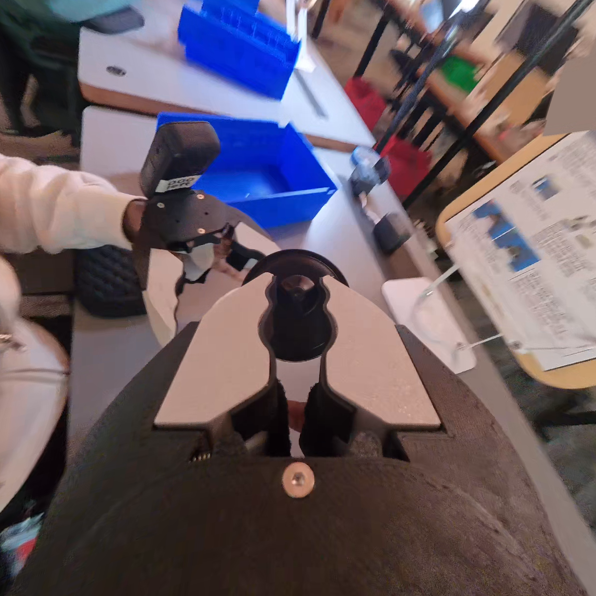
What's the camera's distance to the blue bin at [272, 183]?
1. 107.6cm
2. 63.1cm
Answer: 2.
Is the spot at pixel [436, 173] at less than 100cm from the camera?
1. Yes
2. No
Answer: 2.
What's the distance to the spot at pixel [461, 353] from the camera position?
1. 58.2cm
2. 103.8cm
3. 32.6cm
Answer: 1.
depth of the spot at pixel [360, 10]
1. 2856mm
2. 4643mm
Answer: 2.
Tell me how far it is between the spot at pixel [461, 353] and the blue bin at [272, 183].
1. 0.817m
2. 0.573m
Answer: 2.
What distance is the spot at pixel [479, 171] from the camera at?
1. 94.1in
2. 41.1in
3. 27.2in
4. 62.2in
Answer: 4.
